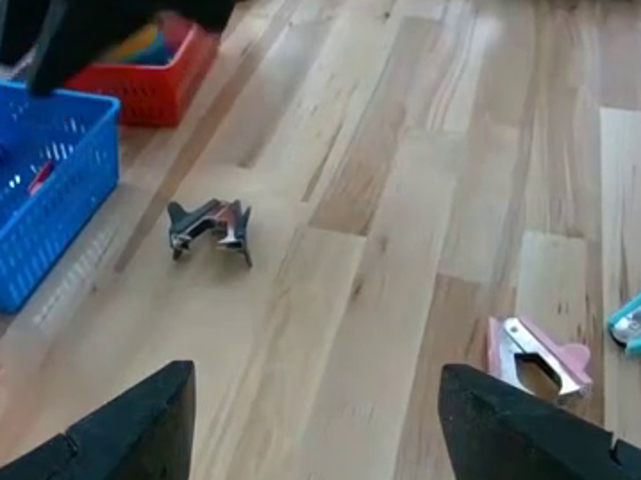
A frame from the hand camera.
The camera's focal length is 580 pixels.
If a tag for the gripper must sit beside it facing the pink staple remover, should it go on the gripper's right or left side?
right
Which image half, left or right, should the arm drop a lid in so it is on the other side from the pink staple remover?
left
